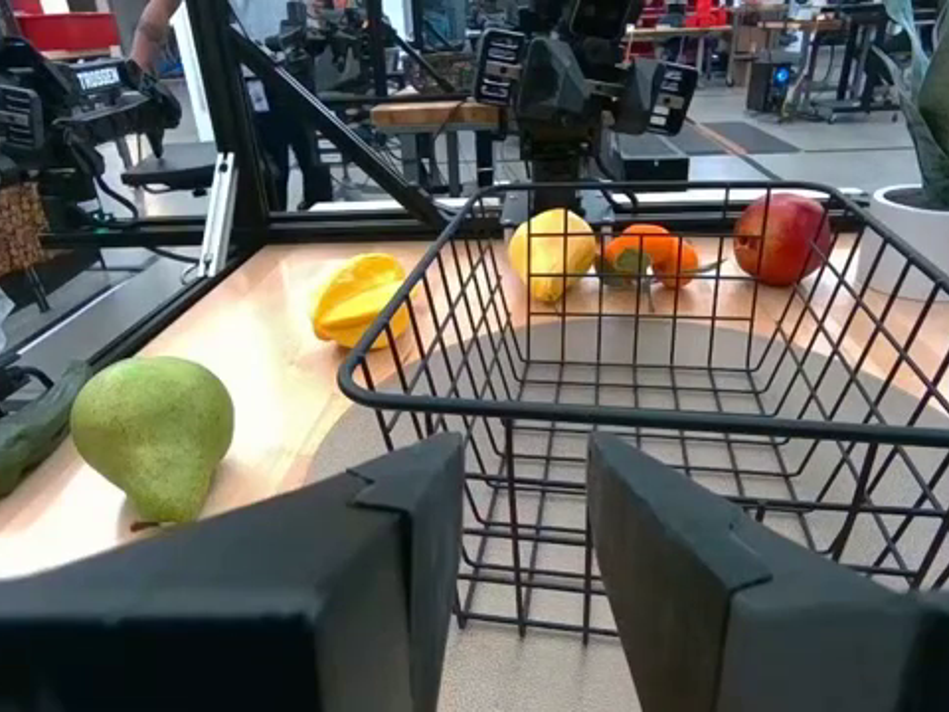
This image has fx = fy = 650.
Passing an item from the spot of the small yellow fruit located at x=554, y=246 to the spot of the green pear, which image direction does it move: left or right?
Answer:
Left.
Sweeping your eyes across this photo in one direction, from which side, right or left, should you start so that the green pear is seen before the small yellow fruit located at x=554, y=246?
Answer:
Left.
At a constant speed, which of the small yellow fruit located at x=554, y=246 or the green pear would the camera reach later if heading straight for it?
Answer:
The small yellow fruit.
